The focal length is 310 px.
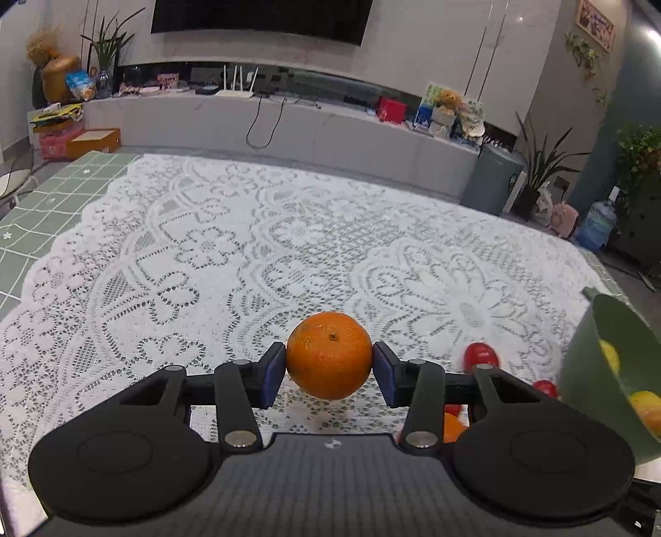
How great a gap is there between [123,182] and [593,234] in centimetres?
275.4

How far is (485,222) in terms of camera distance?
489mm

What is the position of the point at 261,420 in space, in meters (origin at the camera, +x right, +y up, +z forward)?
(-0.044, -0.089, 0.173)

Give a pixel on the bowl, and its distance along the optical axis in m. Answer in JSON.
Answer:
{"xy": [586, 371], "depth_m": 0.179}

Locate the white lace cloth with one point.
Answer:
(206, 247)

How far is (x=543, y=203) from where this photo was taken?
175.3cm

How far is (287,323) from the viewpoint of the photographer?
237mm

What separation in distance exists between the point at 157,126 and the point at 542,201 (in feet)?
8.192

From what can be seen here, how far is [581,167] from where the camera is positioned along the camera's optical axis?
5.734 feet

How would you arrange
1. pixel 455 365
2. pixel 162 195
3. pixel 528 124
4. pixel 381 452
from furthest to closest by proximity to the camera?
pixel 528 124
pixel 162 195
pixel 455 365
pixel 381 452

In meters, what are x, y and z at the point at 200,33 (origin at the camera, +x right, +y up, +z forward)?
(-0.750, 1.388, 1.233)

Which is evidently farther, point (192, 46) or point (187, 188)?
point (192, 46)

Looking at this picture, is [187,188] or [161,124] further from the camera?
[161,124]

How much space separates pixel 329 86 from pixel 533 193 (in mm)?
1493

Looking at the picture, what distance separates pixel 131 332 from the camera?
7.58 inches

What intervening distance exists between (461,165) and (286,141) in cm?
99.5

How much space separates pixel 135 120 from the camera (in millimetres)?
1333

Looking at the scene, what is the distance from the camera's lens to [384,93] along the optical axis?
62.48 inches

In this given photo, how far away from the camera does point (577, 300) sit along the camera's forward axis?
373 millimetres
